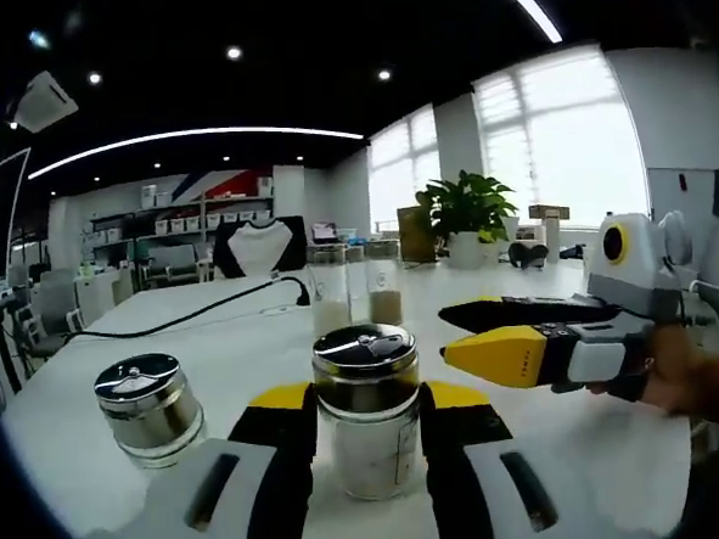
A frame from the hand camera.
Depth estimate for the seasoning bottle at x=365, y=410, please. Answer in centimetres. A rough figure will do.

9 cm

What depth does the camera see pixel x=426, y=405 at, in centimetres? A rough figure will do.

9 cm

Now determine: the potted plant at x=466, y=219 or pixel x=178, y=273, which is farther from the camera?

pixel x=178, y=273

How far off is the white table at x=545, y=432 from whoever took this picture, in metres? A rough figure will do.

0.11 m

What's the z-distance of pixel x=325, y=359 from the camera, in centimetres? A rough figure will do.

9 cm

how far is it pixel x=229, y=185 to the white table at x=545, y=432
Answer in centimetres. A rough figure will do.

551 cm

